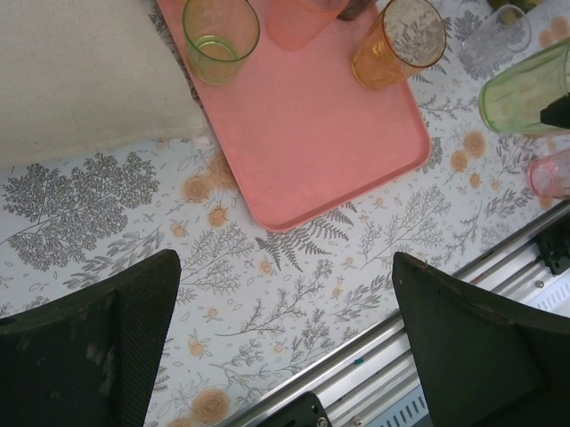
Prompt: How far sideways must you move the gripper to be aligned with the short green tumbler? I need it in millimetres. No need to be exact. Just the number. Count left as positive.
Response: +75

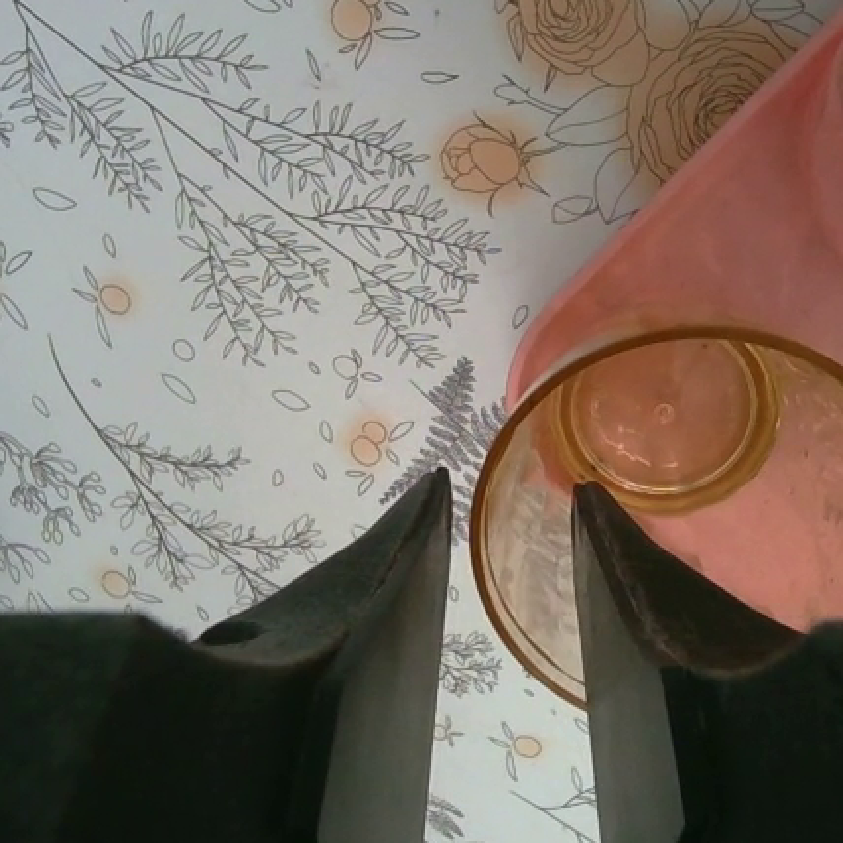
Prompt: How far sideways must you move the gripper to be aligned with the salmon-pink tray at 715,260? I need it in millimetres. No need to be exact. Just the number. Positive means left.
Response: -49

